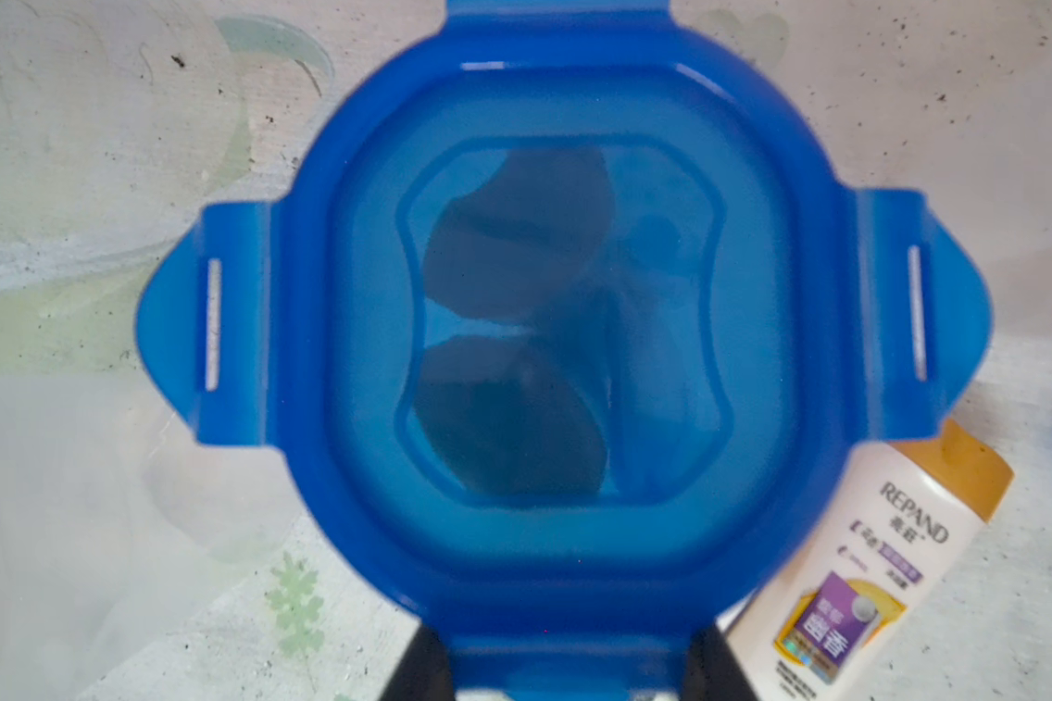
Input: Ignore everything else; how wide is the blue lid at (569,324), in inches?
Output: Approximately 3.4 inches
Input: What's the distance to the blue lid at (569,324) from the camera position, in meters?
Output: Approximately 0.090 meters
